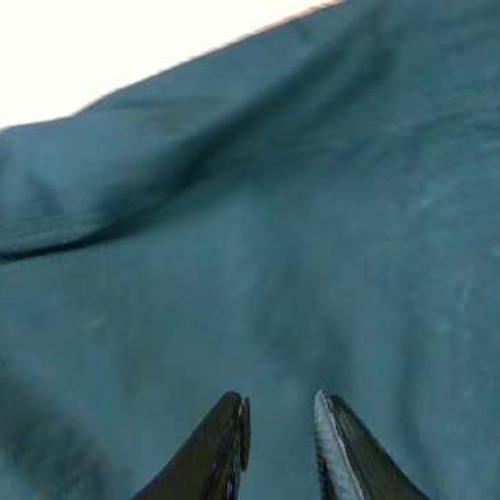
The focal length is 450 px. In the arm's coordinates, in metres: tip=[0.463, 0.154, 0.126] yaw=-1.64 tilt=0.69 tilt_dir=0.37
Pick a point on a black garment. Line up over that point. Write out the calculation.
Black garment: at (309, 220)
Going straight down, the gripper lands at: (375, 368)
Error right in the image ≈ -0.032 m
Error up in the image ≈ 0.077 m
Image right, in the arm's axes = (cos(yaw), sin(yaw)) = (cos(-1.64), sin(-1.64)) = (-0.069, -0.998)
Image up, in the arm's axes = (-sin(yaw), cos(yaw)) = (0.998, -0.069)
Move = error right * image right + error up * image up = -0.032 * (-0.069, -0.998) + 0.077 * (0.998, -0.069) = (0.079, 0.027) m
Goal = tip + move = (0.463, 0.154) + (0.079, 0.027) = (0.542, 0.181) m
Distance to move = sqrt(0.079^2 + 0.027^2) = 0.083 m
Lined up before moving (within 0.02 m)? 0.083 >= 0.02, so no
